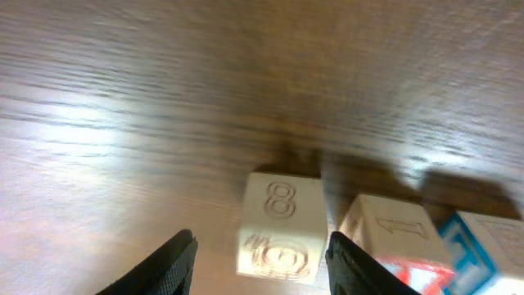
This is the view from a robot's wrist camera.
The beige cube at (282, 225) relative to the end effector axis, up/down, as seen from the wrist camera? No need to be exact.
1 cm up relative to the gripper axis.
